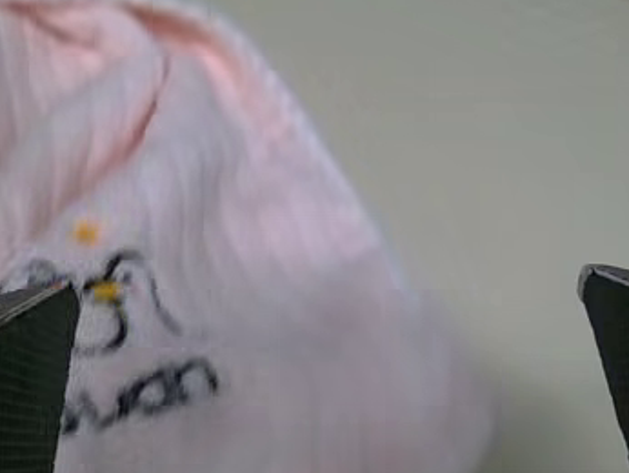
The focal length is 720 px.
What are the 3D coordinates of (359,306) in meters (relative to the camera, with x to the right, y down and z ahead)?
(0.012, 0.020, 0.204)

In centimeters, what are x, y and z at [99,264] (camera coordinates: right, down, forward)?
(-5.2, 0.7, 17.1)

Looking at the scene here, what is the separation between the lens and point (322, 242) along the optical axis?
0.22m

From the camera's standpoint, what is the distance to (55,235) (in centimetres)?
17.7

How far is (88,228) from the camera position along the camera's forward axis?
0.591 feet

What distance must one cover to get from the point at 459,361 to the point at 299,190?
0.255 ft

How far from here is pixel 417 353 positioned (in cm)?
19.2

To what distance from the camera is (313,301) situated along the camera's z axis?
0.20m

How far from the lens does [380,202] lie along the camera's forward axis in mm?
238

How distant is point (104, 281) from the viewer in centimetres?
16.7

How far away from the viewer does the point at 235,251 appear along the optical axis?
0.21m

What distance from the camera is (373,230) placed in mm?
228

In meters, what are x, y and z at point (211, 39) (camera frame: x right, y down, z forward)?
(-0.040, -0.076, 0.278)
